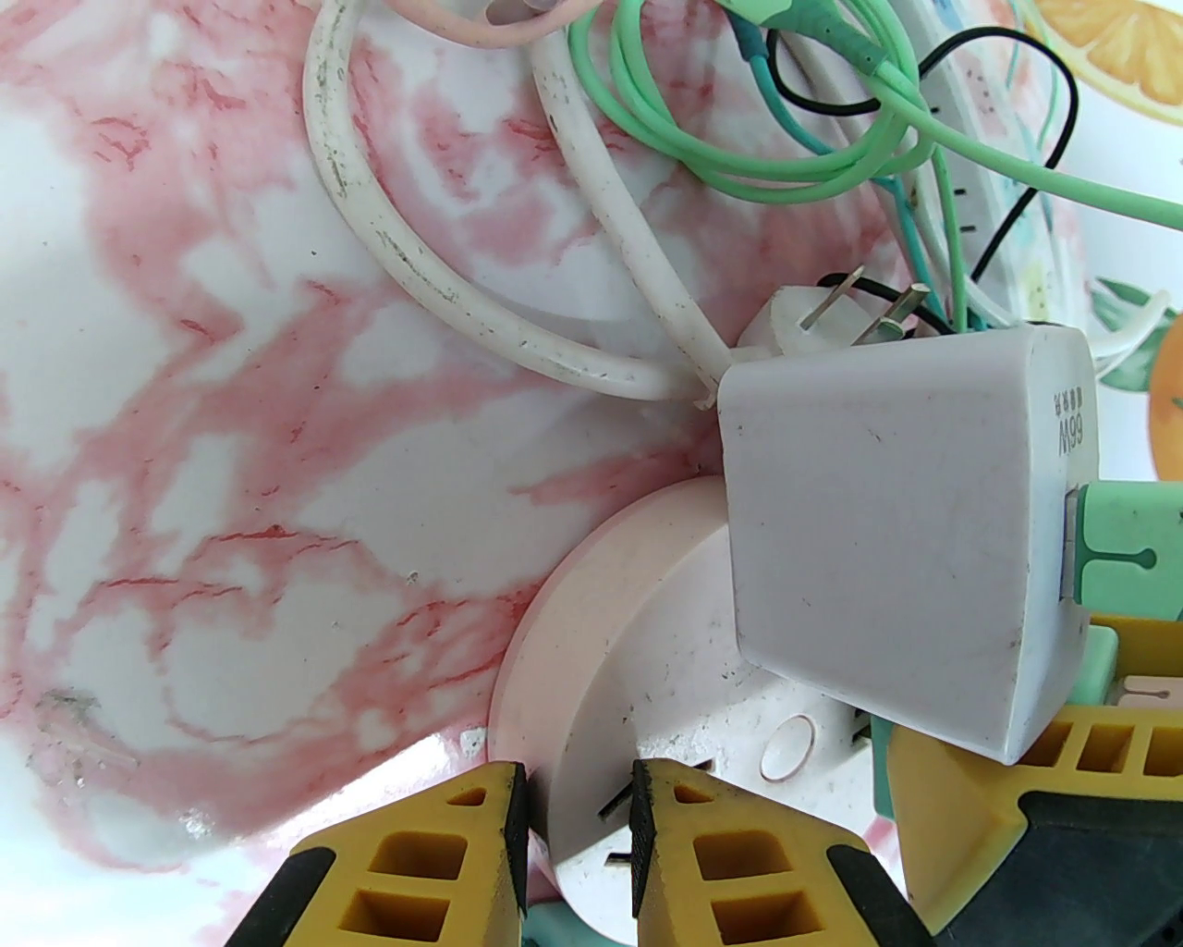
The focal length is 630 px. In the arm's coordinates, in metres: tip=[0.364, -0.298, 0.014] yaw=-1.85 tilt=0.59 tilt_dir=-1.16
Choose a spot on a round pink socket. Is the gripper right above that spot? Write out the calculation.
Round pink socket: pixel (648, 648)
Spot straight below the gripper: (539, 764)
Offset right in the picture ≈ 0.015 m
Offset up in the picture ≈ 0.020 m
Picture right, in the arm's axes = (cos(yaw), sin(yaw)) = (cos(-1.85), sin(-1.85)) = (-0.276, -0.961)
Picture up, in the arm's axes = (-sin(yaw), cos(yaw)) = (0.961, -0.276)
Move = offset right * picture right + offset up * picture up = 0.015 * (-0.276, -0.961) + 0.020 * (0.961, -0.276) = (0.015, -0.020) m
Goal = tip + move = (0.364, -0.298) + (0.015, -0.020) = (0.379, -0.318) m
Length of the move = sqrt(0.015^2 + (-0.020)^2) = 0.025 m
Lined up (within 0.02 m)? 0.025 >= 0.02, so no
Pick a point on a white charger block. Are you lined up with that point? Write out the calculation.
White charger block: pixel (889, 538)
Spot straight below the gripper: (539, 764)
Offset right in the picture ≈ 0.020 m
Offset up in the picture ≈ 0.042 m
Picture right, in the arm's axes = (cos(yaw), sin(yaw)) = (cos(-1.85), sin(-1.85)) = (-0.276, -0.961)
Picture up, in the arm's axes = (-sin(yaw), cos(yaw)) = (0.961, -0.276)
Move = offset right * picture right + offset up * picture up = 0.020 * (-0.276, -0.961) + 0.042 * (0.961, -0.276) = (0.035, -0.031) m
Goal = tip + move = (0.364, -0.298) + (0.035, -0.031) = (0.399, -0.329) m
Length of the move = sqrt(0.035^2 + (-0.031)^2) = 0.047 m
Lined up (within 0.02 m)? 0.047 >= 0.02, so no
